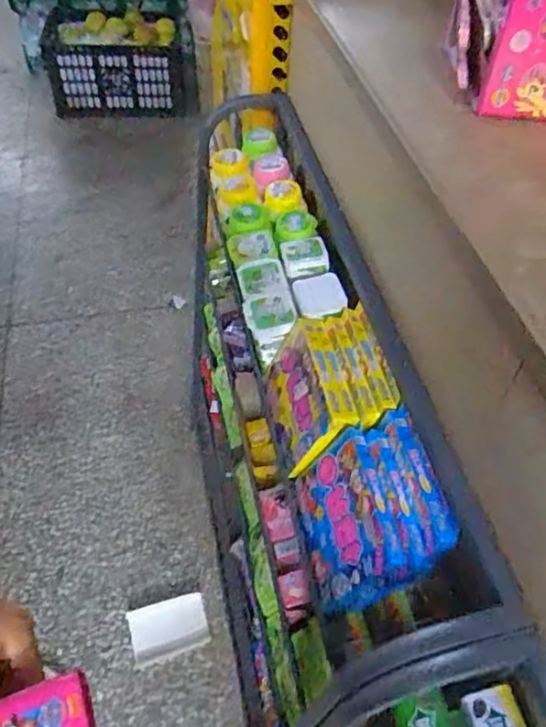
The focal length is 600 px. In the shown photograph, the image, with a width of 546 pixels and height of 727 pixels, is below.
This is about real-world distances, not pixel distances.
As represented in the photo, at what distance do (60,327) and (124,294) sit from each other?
18.3 centimetres

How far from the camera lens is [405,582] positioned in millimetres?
414

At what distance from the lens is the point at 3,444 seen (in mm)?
1271

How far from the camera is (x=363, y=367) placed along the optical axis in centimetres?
47.9

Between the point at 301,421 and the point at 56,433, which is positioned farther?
the point at 56,433

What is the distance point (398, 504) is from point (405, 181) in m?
0.232

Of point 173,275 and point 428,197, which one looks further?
point 173,275

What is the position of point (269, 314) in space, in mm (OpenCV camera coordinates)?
(-2, -42, 517)

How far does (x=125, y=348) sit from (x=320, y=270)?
3.132ft

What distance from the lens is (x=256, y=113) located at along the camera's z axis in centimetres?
69.0

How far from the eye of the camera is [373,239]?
512mm

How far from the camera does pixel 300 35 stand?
63.5 centimetres

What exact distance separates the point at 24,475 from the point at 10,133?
1.252m

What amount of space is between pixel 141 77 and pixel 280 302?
1729mm

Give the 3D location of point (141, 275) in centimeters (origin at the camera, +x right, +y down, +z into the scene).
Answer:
(-34.4, -23.3, 158.5)

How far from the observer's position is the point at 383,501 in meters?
0.415

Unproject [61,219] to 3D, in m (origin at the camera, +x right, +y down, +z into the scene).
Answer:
(-0.592, -0.407, 1.703)

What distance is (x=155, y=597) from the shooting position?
3.554 feet

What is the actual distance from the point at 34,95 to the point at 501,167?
2.030 meters

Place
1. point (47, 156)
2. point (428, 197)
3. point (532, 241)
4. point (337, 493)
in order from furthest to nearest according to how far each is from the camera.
1. point (47, 156)
2. point (337, 493)
3. point (428, 197)
4. point (532, 241)

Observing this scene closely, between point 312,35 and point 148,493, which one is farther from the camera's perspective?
point 148,493

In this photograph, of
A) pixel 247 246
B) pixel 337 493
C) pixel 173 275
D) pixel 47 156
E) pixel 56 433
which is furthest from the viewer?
pixel 47 156

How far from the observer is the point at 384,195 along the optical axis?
48.7cm
